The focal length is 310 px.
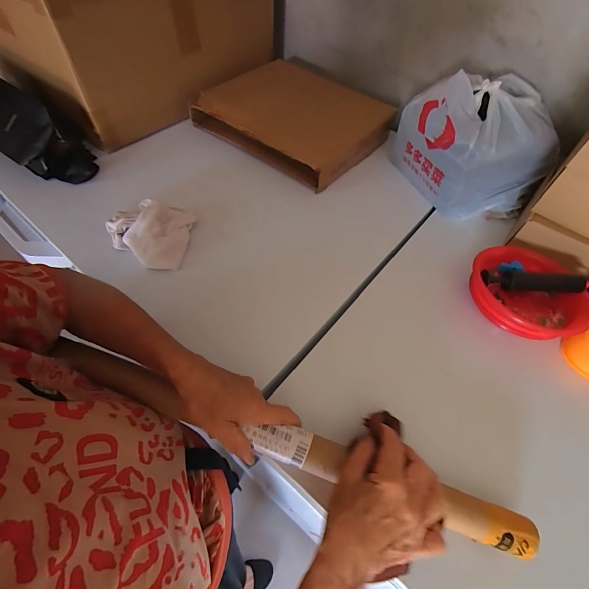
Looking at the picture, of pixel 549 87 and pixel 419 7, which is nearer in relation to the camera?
pixel 549 87

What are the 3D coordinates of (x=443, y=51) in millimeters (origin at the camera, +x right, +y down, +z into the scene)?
(327, -535, 690)

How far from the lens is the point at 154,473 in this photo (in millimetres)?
306

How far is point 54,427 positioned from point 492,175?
677mm

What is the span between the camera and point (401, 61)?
748mm

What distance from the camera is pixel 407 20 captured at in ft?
2.37

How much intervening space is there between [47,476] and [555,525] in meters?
0.52

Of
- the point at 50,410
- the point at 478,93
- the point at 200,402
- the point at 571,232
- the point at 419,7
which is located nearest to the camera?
the point at 50,410

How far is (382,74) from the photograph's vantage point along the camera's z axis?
31.47 inches

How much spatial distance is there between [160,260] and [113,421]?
0.27 metres

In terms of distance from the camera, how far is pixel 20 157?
1.817 feet

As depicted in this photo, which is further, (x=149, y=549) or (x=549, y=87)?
(x=549, y=87)

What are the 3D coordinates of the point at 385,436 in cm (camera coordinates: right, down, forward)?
(9.1, 14.2, 31.3)

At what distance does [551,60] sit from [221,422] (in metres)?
0.84

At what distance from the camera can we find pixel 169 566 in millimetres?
252

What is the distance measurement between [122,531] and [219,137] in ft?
2.35

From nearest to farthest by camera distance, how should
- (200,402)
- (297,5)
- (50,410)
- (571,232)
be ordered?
(50,410) < (200,402) < (571,232) < (297,5)

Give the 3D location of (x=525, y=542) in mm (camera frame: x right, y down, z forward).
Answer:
(216, 231, 293)

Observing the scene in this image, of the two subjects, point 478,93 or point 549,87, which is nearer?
point 478,93

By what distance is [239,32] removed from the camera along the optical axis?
2.544 ft

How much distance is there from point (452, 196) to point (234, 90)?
0.54 m

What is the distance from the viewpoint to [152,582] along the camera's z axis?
23.5cm

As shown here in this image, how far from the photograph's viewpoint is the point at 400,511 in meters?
0.26
